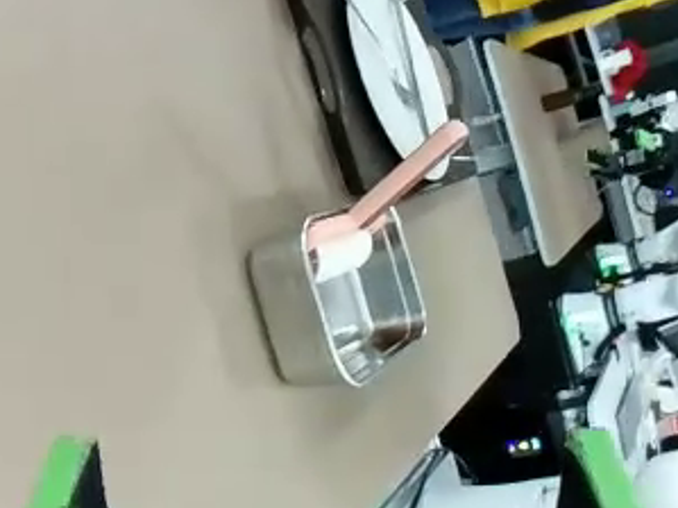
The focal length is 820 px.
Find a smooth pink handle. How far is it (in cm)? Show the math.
Pixel: (447, 139)
Edge pixels: (359, 222), (459, 123)
Apparent size = sqrt((459 - 359)^2 + (222 - 123)^2) = 141 px
Physical size: about 10.5 cm
Distance from the camera = focal length * physical size / apparent size = 820 * 10.5 / 141 = 61.1 cm
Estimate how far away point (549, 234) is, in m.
2.009
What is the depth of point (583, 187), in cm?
260.7
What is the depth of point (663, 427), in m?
2.810
